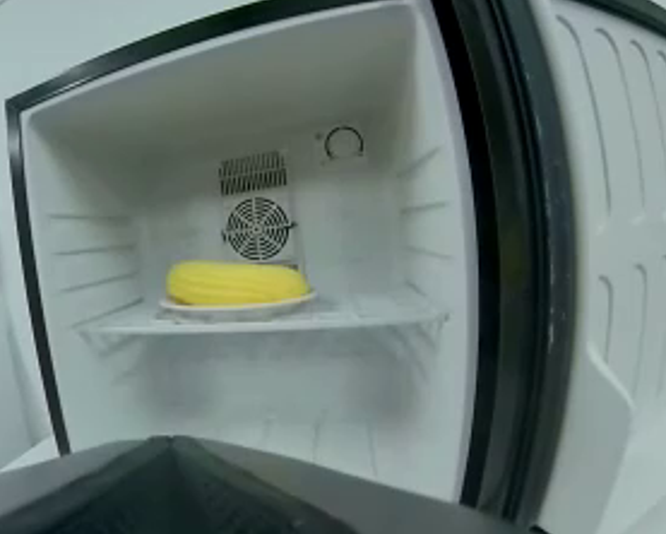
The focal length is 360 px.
> how far between the small round fan seen at x=258, y=227 and the corn seen at x=239, y=282
Reply in plain English.
My estimate is 130 millimetres.
> What's the range from the camera to the corn seen at x=239, y=282? Reply in plain English.
Approximately 331 millimetres.
> Estimate how far from the lens the surface at x=157, y=251 is. Reply in plain English.
That's 457 millimetres.
> Farther one, the fridge seen at x=116, y=196 or the surface at x=443, y=241? Reply in plain English.
the fridge seen at x=116, y=196
> Estimate the camera's range to the small round fan seen at x=258, y=227. Reply in plain English.
Somewhere near 444 millimetres.
